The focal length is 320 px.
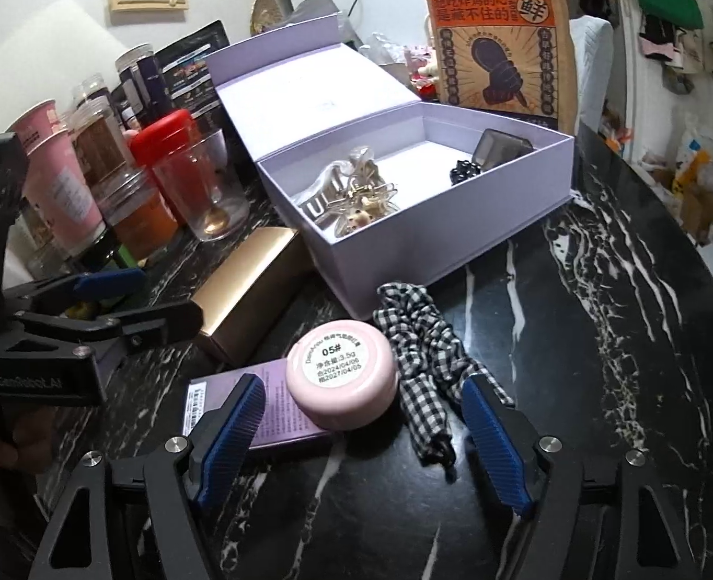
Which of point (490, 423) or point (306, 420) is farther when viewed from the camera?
point (306, 420)

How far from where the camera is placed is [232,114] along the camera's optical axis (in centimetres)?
35.0

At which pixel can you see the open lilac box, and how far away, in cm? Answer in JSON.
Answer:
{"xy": [444, 247], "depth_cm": 19.0}

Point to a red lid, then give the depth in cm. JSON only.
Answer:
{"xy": [161, 135], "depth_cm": 31.4}

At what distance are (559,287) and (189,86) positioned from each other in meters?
0.54

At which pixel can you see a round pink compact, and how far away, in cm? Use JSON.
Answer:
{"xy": [342, 381], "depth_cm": 12.5}

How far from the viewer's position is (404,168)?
1.089 feet

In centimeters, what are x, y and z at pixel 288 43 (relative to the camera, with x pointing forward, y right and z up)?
(38.7, -10.8, 38.4)

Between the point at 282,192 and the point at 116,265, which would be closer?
the point at 282,192

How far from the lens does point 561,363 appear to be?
0.14 m

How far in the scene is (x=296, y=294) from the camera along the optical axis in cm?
22.9

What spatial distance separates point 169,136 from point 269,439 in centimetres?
37.2

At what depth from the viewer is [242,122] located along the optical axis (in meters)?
0.34

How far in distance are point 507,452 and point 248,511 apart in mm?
124

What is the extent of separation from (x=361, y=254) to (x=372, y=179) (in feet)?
0.47

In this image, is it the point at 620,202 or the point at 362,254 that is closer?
the point at 362,254

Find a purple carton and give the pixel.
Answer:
[266, 415]

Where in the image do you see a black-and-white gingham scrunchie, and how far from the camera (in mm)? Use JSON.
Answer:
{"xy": [423, 347], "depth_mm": 152}

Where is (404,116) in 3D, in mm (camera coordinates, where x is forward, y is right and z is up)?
(354, 59, 214)

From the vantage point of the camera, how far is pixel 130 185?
0.962ft

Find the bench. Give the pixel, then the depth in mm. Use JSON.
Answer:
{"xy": [606, 352], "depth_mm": 131}

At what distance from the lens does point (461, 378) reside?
131mm

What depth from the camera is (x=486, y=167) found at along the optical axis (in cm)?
25.8
